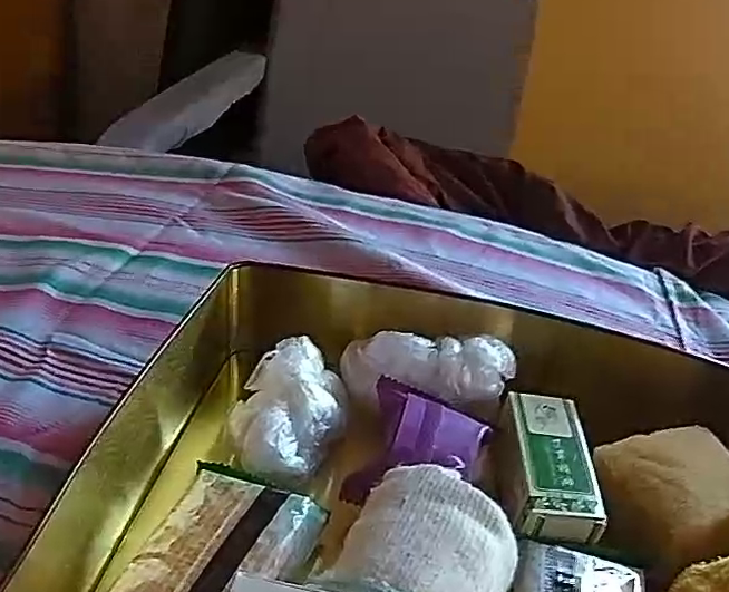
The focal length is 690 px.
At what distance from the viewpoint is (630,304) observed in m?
0.45

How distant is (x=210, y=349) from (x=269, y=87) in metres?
0.81

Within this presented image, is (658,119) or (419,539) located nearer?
(419,539)

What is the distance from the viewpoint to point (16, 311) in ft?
1.15

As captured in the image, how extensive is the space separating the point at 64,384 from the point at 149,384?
93 mm

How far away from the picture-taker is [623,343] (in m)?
0.31

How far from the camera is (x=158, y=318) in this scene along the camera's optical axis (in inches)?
14.27

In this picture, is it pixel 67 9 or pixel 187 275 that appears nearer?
pixel 187 275

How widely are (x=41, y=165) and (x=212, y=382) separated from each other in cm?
34.8

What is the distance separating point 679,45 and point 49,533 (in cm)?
101.3

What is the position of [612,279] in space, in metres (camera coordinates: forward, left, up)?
(0.473, -0.178, 0.018)

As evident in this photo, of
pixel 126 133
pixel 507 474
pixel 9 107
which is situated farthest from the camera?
pixel 9 107

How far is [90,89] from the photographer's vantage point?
133.1 cm

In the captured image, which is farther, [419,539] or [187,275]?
[187,275]

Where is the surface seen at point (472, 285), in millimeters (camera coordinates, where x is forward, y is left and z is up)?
(431, -68, 8)

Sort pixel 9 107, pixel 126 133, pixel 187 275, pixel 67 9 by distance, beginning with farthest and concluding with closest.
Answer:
pixel 67 9, pixel 9 107, pixel 126 133, pixel 187 275

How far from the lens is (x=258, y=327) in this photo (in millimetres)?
330

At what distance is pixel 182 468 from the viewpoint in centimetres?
26.7

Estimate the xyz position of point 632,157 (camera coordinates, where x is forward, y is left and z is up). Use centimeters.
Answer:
(95.4, -39.3, 22.0)

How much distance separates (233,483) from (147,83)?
1.25 m

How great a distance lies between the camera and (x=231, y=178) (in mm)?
517

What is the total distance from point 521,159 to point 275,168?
0.37 metres

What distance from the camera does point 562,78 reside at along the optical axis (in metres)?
0.94
